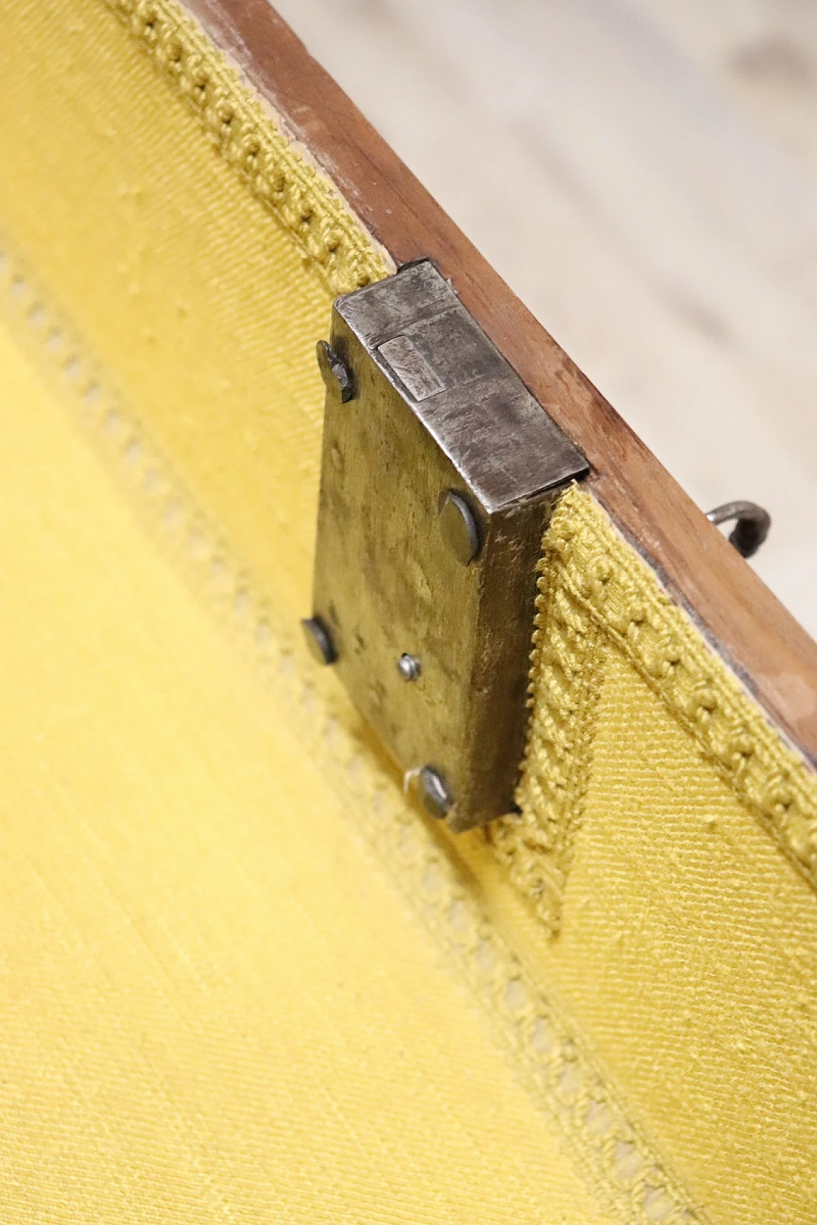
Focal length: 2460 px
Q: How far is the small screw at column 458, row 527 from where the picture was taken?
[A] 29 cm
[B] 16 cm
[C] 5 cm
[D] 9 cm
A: A
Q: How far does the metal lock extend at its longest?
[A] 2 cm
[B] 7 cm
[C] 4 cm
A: B
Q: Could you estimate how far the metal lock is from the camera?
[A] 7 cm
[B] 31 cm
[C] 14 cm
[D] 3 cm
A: B
